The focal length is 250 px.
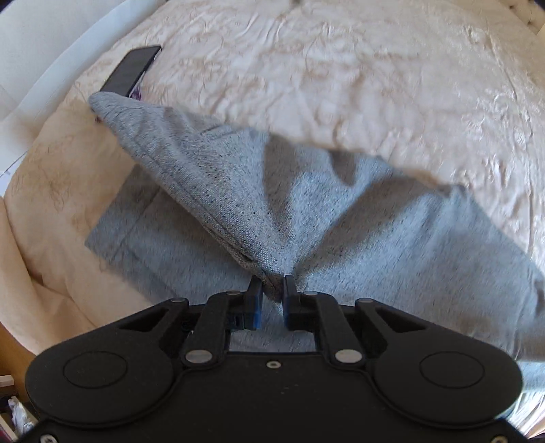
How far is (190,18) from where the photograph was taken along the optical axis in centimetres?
36.5

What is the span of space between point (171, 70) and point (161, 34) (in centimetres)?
15.2

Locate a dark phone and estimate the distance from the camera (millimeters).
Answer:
(135, 70), 335 millimeters

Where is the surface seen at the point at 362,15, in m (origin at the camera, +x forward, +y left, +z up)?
(0.399, -0.193, 0.460)

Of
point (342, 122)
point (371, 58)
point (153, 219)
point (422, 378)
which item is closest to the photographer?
point (422, 378)

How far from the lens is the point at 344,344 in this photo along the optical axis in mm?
65

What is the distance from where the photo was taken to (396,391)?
0.04 metres

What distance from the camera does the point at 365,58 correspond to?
1.153 ft

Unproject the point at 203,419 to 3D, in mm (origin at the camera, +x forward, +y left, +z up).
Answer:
(40, 15, -41)

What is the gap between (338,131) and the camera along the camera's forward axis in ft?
0.99

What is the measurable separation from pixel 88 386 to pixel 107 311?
0.806 feet

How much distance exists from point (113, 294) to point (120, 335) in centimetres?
22.3

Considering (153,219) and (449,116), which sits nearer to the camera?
(153,219)

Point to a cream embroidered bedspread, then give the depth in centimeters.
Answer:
(341,68), 33.9 centimeters

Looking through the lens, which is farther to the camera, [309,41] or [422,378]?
[309,41]

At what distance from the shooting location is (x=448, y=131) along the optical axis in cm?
31.9

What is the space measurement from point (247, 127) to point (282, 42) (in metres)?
0.21

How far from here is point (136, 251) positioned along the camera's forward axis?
229 millimetres

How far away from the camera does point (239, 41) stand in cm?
34.6
